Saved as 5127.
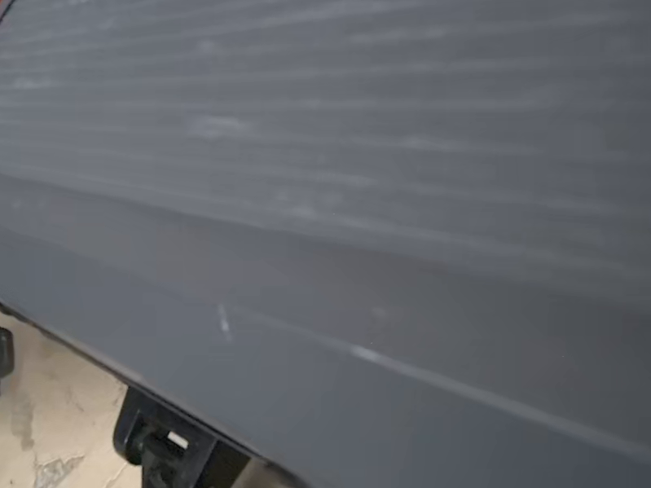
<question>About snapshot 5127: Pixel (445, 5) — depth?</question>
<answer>84 millimetres</answer>
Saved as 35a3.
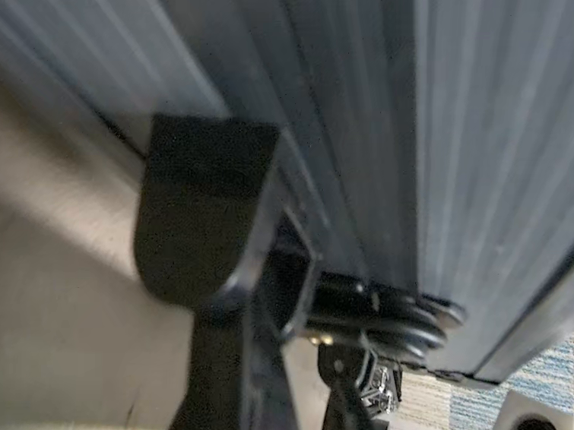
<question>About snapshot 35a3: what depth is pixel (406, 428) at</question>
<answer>751 millimetres</answer>
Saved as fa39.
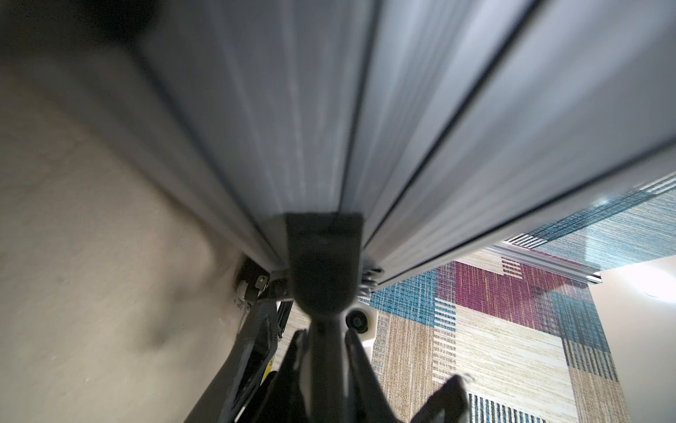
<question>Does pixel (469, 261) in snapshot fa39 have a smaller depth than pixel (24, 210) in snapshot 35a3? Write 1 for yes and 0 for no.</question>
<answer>0</answer>
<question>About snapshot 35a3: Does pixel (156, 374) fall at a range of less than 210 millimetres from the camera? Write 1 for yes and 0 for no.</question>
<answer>1</answer>
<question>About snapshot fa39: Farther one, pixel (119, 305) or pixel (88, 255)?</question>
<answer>pixel (119, 305)</answer>
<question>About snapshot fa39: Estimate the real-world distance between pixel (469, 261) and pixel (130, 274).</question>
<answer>854 millimetres</answer>
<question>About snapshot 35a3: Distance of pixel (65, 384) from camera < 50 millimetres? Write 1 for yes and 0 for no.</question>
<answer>0</answer>
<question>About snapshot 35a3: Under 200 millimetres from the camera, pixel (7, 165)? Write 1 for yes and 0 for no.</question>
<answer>1</answer>
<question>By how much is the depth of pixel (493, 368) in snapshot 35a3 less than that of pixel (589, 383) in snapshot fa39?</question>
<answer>425 millimetres</answer>
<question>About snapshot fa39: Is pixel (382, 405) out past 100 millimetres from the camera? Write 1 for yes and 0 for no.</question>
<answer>0</answer>
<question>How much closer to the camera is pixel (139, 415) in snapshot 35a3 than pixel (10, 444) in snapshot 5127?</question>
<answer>90 millimetres</answer>
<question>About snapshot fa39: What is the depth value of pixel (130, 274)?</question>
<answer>123 millimetres</answer>
